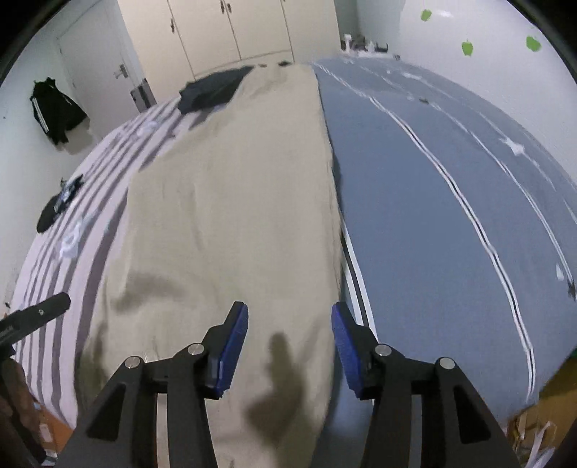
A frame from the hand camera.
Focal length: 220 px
How far from the point at (452,131) is the point at (203,117) in inches? Just the number.
25.9
Need depth of the point at (366,368) from the camera. (in inches) Just the number.
2.6
How much is the distance from the point at (167,140) to the point at (119,122) in inches? Just the number.
96.9
How far into the scene is the point at (452,131), counting from the camera in inches? Just the number.
12.8
